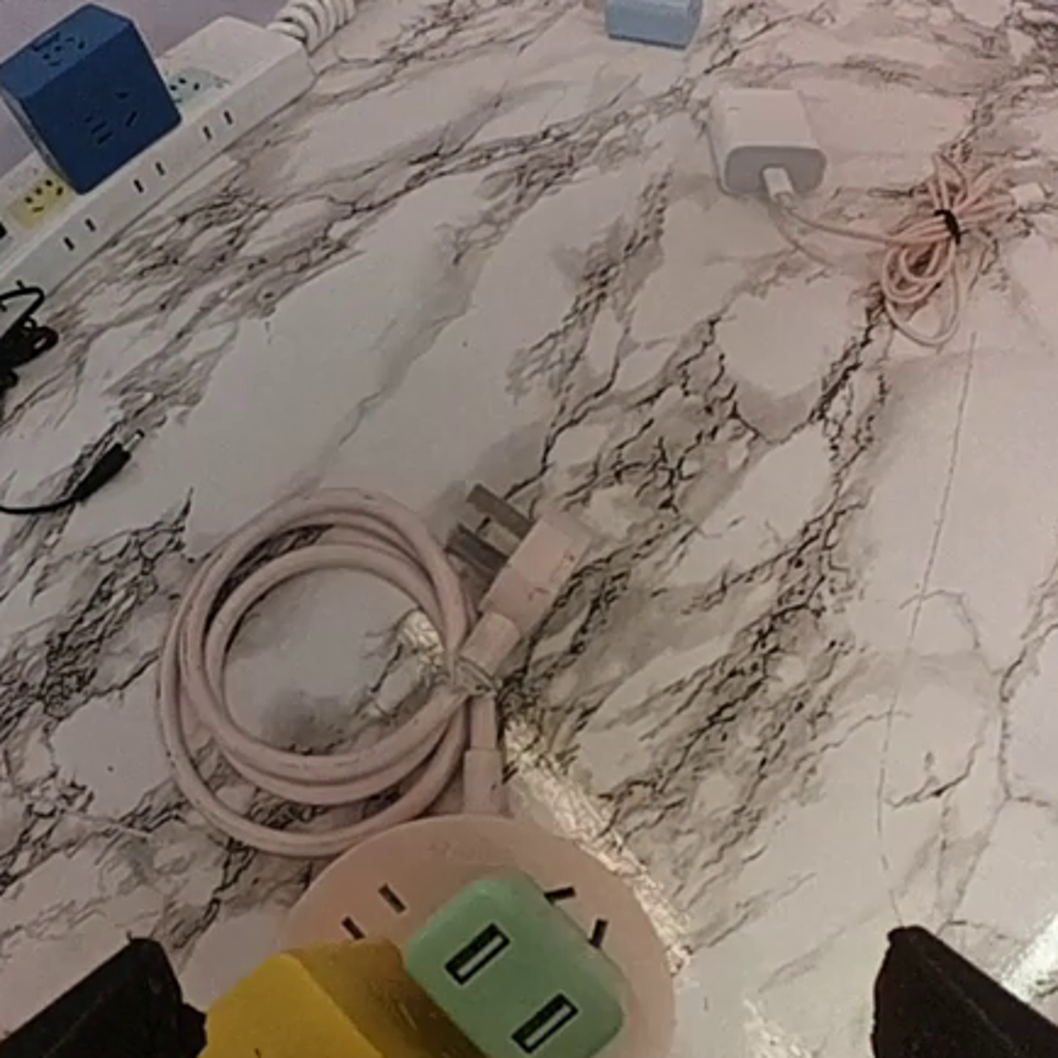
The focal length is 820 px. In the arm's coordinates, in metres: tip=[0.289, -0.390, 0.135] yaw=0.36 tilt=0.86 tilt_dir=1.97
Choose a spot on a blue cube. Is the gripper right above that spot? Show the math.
Blue cube: at (84, 91)
Where the gripper would land: (544, 969)
Error right in the image: about -0.185 m
Error up in the image: about 0.311 m
Image right, in the arm's axes = (cos(yaw), sin(yaw)) = (cos(0.36), sin(0.36)) = (0.936, 0.352)
Image up, in the arm's axes = (-sin(yaw), cos(yaw)) = (-0.352, 0.936)
Move = error right * image right + error up * image up = -0.185 * (0.936, 0.352) + 0.311 * (-0.352, 0.936) = (-0.283, 0.226) m
Goal = tip + move = (0.289, -0.390) + (-0.283, 0.226) = (0.006, -0.164) m
Length of the move = sqrt((-0.283)^2 + 0.226^2) = 0.362 m
Lined up (within 0.02 m)? 0.362 >= 0.02, so no
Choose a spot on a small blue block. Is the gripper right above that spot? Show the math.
Small blue block: at (654, 6)
Where the gripper would land: (544, 969)
Error right in the image: about 0.065 m
Error up in the image: about 0.397 m
Image right, in the arm's axes = (cos(yaw), sin(yaw)) = (cos(0.36), sin(0.36)) = (0.936, 0.352)
Image up, in the arm's axes = (-sin(yaw), cos(yaw)) = (-0.352, 0.936)
Move = error right * image right + error up * image up = 0.065 * (0.936, 0.352) + 0.397 * (-0.352, 0.936) = (-0.079, 0.394) m
Goal = tip + move = (0.289, -0.390) + (-0.079, 0.394) = (0.210, 0.004) m
Length of the move = sqrt((-0.079)^2 + 0.394^2) = 0.402 m
Lined up (within 0.02 m)? 0.402 >= 0.02, so no
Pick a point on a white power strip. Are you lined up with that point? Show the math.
White power strip: at (237, 71)
Where the gripper would land: (544, 969)
Error right in the image: about -0.139 m
Error up in the image: about 0.369 m
Image right, in the arm's axes = (cos(yaw), sin(yaw)) = (cos(0.36), sin(0.36)) = (0.936, 0.352)
Image up, in the arm's axes = (-sin(yaw), cos(yaw)) = (-0.352, 0.936)
Move = error right * image right + error up * image up = -0.139 * (0.936, 0.352) + 0.369 * (-0.352, 0.936) = (-0.260, 0.296) m
Goal = tip + move = (0.289, -0.390) + (-0.260, 0.296) = (0.029, -0.094) m
Length of the move = sqrt((-0.260)^2 + 0.296^2) = 0.394 m
Lined up (within 0.02 m)? 0.394 >= 0.02, so no
